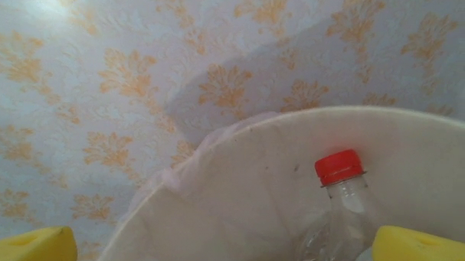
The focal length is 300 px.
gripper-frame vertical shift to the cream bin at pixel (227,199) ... 8 centimeters down
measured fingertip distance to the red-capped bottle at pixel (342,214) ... 14 centimeters
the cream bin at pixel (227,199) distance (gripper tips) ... 15 centimeters
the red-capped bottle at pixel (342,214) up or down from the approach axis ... down
